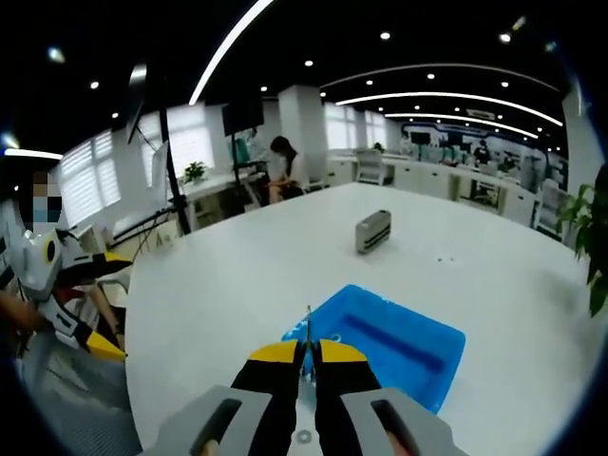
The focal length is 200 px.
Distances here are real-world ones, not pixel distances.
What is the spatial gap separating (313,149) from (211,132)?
2.298 m

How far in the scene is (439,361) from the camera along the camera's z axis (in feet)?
0.561

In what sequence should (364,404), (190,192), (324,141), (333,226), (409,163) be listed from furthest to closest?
(324,141)
(409,163)
(190,192)
(333,226)
(364,404)

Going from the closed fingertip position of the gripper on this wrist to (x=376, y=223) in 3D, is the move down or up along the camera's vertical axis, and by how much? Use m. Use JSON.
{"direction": "up", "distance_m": 0.106}

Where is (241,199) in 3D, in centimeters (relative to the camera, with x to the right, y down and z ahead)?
(-66.1, -46.8, 196.5)

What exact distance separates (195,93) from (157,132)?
110.5 cm

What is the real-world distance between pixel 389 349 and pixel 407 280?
0.498ft

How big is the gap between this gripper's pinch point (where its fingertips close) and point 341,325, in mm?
145

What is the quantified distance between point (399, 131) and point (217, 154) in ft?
17.310

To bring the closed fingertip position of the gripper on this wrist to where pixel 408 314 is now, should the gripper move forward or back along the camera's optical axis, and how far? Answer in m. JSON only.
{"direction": "forward", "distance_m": 0.075}

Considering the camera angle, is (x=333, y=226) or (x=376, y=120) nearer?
(x=333, y=226)

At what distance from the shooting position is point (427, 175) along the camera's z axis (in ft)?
6.799

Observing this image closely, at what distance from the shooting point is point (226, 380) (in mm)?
188

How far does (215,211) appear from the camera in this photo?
270.2 centimetres

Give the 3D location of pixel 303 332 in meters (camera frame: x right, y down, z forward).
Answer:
(-0.003, 0.096, 0.203)

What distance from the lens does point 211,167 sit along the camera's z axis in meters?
3.795

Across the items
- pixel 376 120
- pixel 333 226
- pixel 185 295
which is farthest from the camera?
pixel 376 120

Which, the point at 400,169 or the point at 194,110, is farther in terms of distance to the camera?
the point at 194,110

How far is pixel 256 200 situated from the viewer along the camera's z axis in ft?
7.492

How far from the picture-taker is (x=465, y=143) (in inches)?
128.41

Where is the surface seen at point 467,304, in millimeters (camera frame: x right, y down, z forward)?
(268, 99, 242)

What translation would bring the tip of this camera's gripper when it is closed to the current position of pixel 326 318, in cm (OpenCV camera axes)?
(2.1, 2.9, 10.7)

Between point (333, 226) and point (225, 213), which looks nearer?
point (333, 226)

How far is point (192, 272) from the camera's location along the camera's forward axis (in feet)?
1.355

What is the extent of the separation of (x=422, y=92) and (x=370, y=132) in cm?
237.2

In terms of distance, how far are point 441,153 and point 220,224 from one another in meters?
5.391

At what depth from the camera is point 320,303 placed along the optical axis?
0.994 feet
